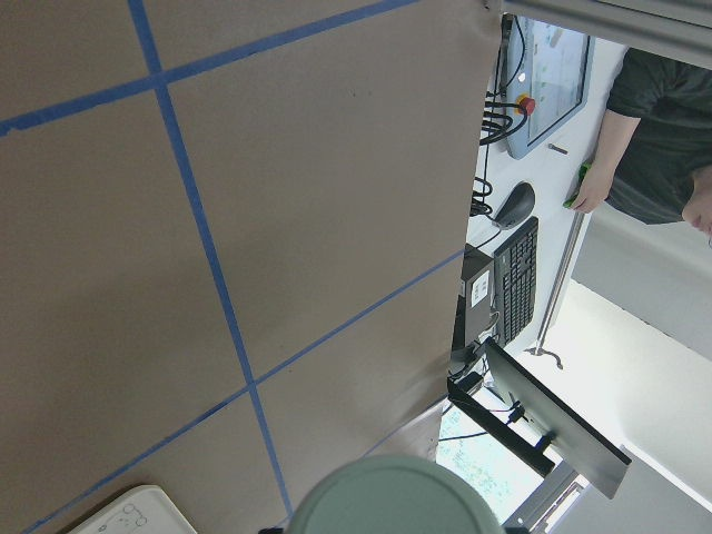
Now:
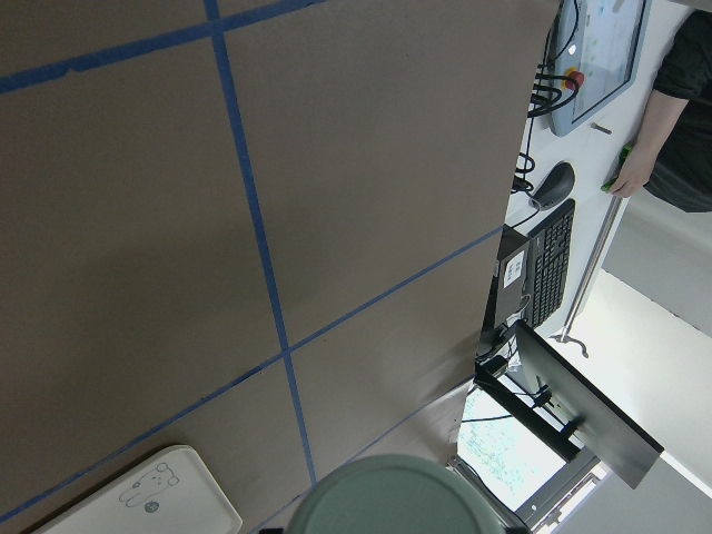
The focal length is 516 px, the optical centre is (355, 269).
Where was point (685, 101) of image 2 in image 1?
[638, 119]
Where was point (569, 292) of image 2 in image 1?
[539, 306]
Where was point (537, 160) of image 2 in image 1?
[495, 183]
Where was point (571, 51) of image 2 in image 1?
[521, 79]
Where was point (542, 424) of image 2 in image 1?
[517, 440]
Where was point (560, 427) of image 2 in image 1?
[534, 442]
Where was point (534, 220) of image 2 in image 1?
[498, 240]
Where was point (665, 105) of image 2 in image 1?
[619, 123]
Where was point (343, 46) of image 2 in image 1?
[288, 90]
